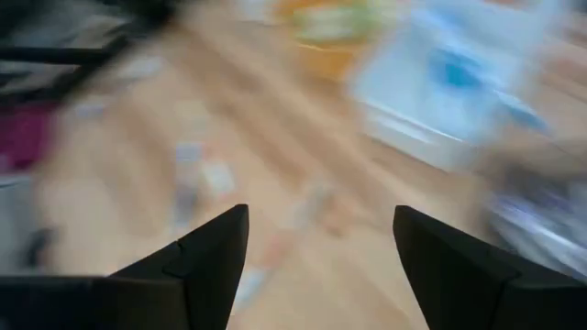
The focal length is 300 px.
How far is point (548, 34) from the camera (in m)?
0.348
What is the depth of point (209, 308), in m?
0.072
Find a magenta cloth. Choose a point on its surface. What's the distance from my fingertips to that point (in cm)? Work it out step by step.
Where the fingertips would meet: at (322, 216), depth ≈ 10.9 cm
Magenta cloth: at (25, 123), depth ≈ 51.0 cm
Ahead = object depth - fingertip depth = 51.0 - 10.9 = 40.1 cm
Right of the fingertips ≈ -47.5 cm
Down from the fingertips ≈ -9.2 cm
Straight-line distance = √(ahead² + right² + down²) = √(40.1² + (-47.5)² + (-9.2)²) = 62.8 cm
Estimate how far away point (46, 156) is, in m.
0.494
